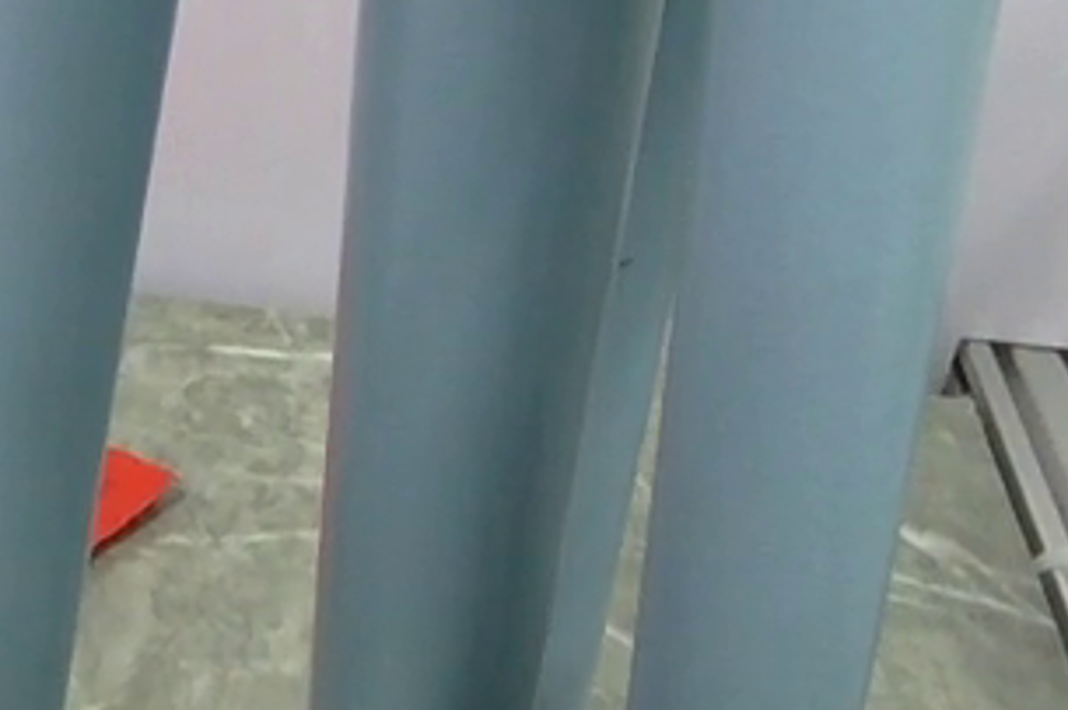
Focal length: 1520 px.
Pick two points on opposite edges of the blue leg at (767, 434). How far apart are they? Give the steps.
Real size ≈ 1.3 cm
Edge pixels: (663, 415), (908, 460)
Apparent size = √((908 - 663)² + (460 - 415)²) = 249 px
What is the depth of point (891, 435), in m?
0.080
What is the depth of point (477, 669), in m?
0.106
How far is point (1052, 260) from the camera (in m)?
0.630
